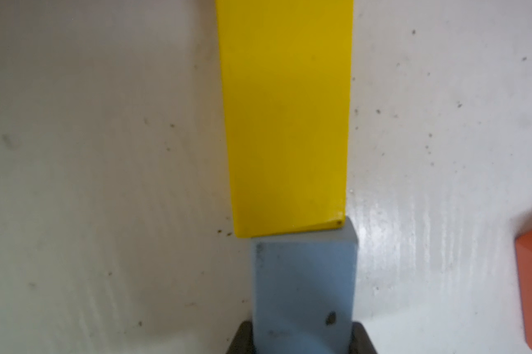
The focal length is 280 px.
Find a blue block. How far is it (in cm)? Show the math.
Position in the image: (304, 264)
Endpoints: (252, 318), (351, 316)
Apparent span = sqrt((351 - 252)^2 + (318 - 316)^2) = 99 px
Actual span: about 2.7 cm
Depth = focal length * actual span / apparent span = 280 * 2.7 / 99 = 7.6 cm
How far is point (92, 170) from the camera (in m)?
0.07
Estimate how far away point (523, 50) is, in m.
0.09
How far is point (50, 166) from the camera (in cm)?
7.1
